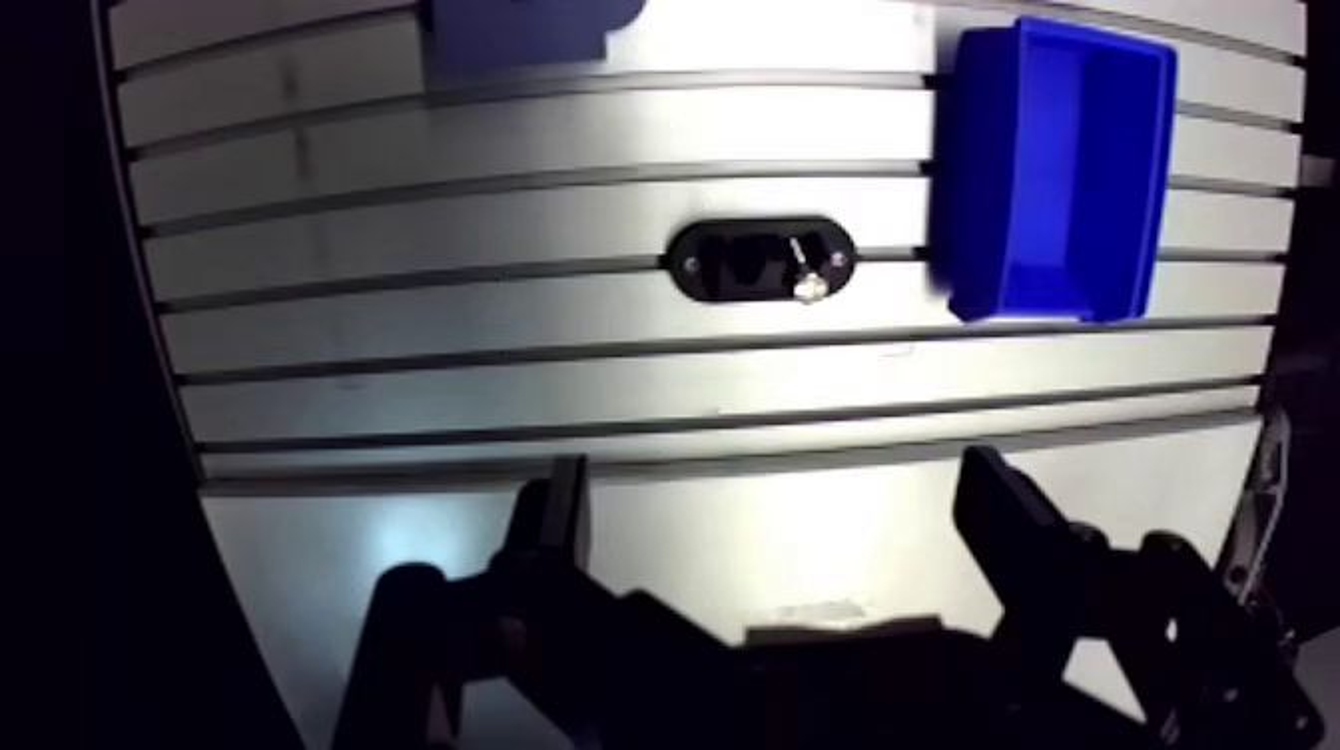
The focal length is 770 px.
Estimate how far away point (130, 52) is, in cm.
35.1
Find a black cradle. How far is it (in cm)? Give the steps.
Pixel: (718, 262)
Endpoints: (660, 262), (858, 256)
Apparent size = sqrt((858 - 660)**2 + (262 - 256)**2) = 198 px
True size ~ 11.0 cm
Distance from the camera = focal length * true size / apparent size = 770 * 11.0 / 198 = 42.8 cm
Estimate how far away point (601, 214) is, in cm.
40.7
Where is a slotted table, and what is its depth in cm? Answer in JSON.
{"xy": [439, 368], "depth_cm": 44.0}
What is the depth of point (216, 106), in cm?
37.0
